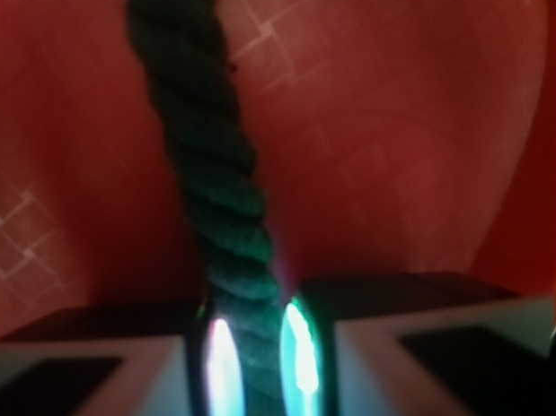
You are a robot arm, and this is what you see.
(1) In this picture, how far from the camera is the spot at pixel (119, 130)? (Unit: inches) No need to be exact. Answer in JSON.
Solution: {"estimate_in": 2}
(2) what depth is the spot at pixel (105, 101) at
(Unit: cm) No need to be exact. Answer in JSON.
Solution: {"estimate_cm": 5}
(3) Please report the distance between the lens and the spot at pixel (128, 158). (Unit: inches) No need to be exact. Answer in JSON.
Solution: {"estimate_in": 2}
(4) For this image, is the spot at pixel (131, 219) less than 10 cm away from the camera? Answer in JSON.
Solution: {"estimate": true}
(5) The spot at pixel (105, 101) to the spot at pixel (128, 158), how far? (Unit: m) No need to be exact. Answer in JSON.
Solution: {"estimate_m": 0.01}
